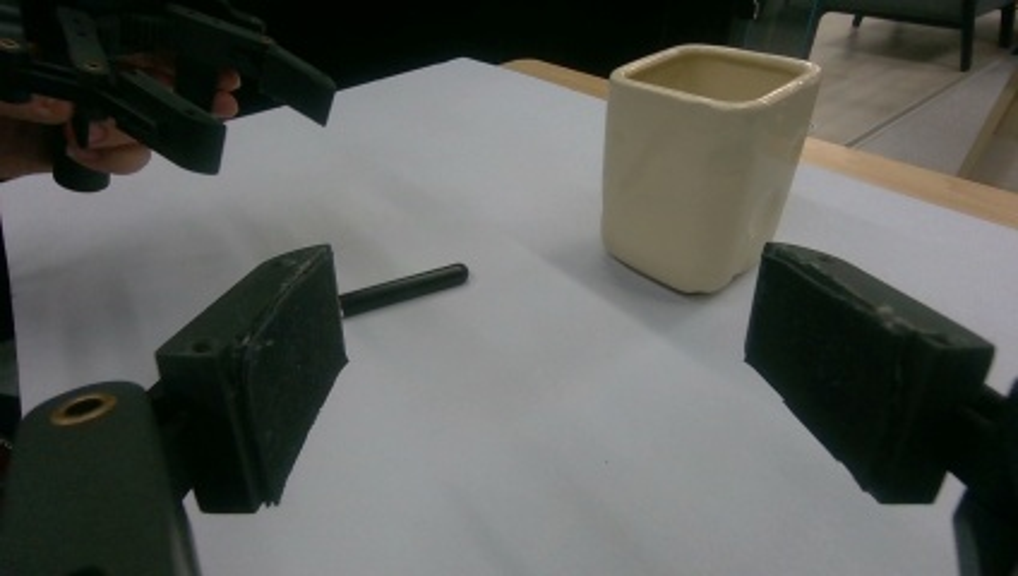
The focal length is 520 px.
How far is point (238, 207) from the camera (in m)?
0.396
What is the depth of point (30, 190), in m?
0.437
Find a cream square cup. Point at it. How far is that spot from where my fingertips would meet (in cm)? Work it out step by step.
Where the fingertips would meet: pixel (549, 318), depth ≈ 11.2 cm
Cream square cup: pixel (709, 116), depth ≈ 22.3 cm
Ahead = object depth − fingertip depth = 22.3 − 11.2 = 11.1 cm
Right of the fingertips ≈ 7.8 cm
Down from the fingertips ≈ -8.0 cm
Distance = √(ahead² + right² + down²) = √(11.1² + 7.8² + (-8.0)²) = 15.7 cm
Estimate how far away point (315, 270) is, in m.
0.088
